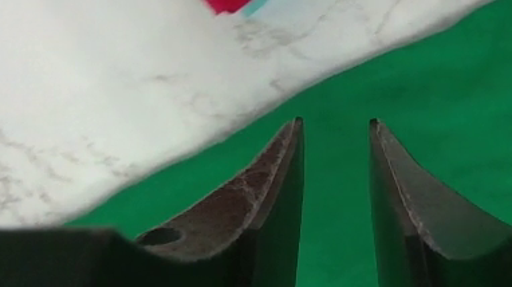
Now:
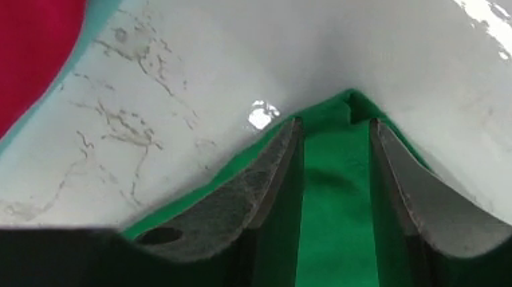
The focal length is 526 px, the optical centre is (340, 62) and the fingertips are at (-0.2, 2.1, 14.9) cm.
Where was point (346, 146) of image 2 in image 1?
out of view
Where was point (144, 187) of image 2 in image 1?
[389, 28]
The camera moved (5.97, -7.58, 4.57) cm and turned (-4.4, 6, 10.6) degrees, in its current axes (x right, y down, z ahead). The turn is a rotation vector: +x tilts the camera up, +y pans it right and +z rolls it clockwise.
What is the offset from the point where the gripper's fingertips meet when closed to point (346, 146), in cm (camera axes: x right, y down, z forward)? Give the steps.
Same point in image 1: out of view, so can't triangulate
Estimated depth ≈ 16.4 cm
Right of the camera = (x − centre x) × depth / focal length = (346 − 340) × 16.4 / 526 = 0.2 cm
Down from the camera = (y − centre y) × depth / focal length = (146 − 62) × 16.4 / 526 = 2.6 cm
From the fingertips = (right, down, depth) − fingertips = (0.2, 2.6, 16.4) − (-0.2, 2.1, 14.9) = (0.4, 0.5, 1.5) cm
Is that point where the fingertips would close? maybe
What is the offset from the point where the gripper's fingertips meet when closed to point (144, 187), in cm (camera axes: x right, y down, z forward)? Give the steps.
Same point in image 1: (389, 28)
Lens distortion: small
Corrected for the turn = (389, 28) rotated by (4.4, -6, -10.6) degrees = (323, -16)
Disparity in y = -16 − 187 = -203 px
Pixels from centre = -16 − 62 = -78 px
Depth = (focal length × move down − pixels from centre × move ahead) / disparity = (526 × (-7.58) − (-78) × 4.57) / (-203) = (-3987.08 − (-356.46)) / (-203) = -3630.62 / (-203) = 17.9 cm
Right of the camera = (x − centre x) × depth / focal length = (144 − 340) × 17.9 / 526 = -6.7 cm
Down from the camera = (y − centre y) × depth / focal length = (187 − 62) × 17.9 / 526 = 4.3 cm
From the fingertips = (right, down, depth) − fingertips = (-6.7, 4.3, 17.9) − (-0.2, 2.1, 14.9) = (-6.5, 2.2, 3.0) cm
Is that point where the fingertips would close? no
